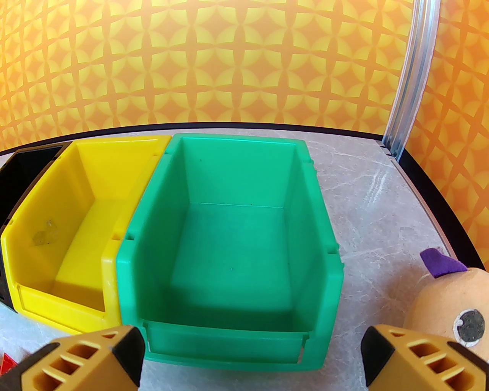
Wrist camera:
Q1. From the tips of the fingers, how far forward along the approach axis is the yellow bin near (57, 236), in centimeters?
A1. 10.2

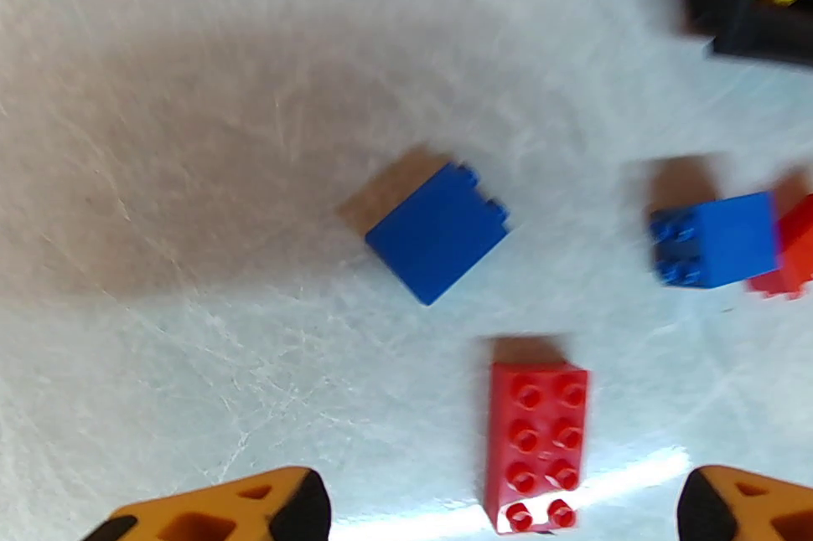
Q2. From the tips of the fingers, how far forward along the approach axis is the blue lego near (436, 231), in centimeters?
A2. 10.2

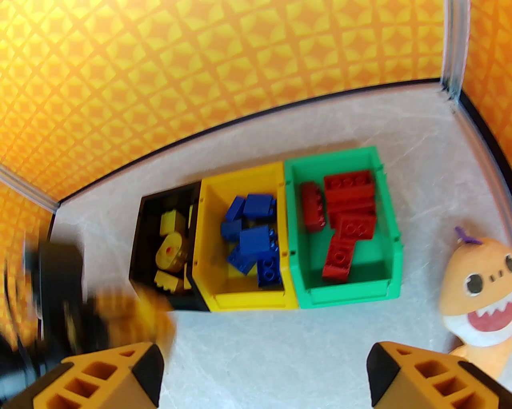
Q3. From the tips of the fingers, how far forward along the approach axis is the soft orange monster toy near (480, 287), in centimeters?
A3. 7.8

